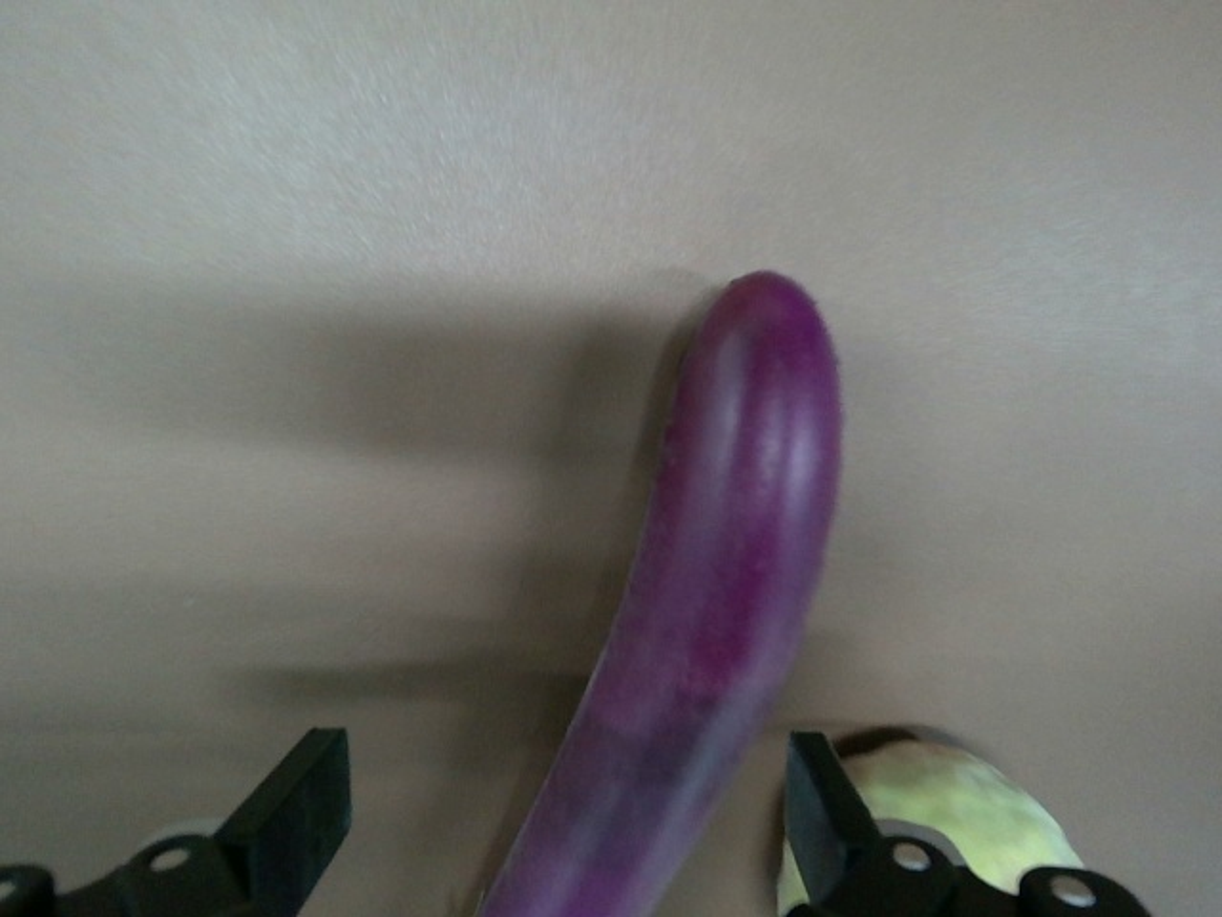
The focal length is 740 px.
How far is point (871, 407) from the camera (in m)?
0.186
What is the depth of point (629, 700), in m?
0.154
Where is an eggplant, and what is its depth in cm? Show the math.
Pixel: (716, 612)
Edges: (624, 593), (794, 656)
Size in the image = √((794 − 624)² + (656 − 593)²) = 181 px
Real size ≈ 3.9 cm
Distance = focal length × real size / size in the image = 740 × 3.9 / 181 = 15.9 cm
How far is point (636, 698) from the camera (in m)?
0.153
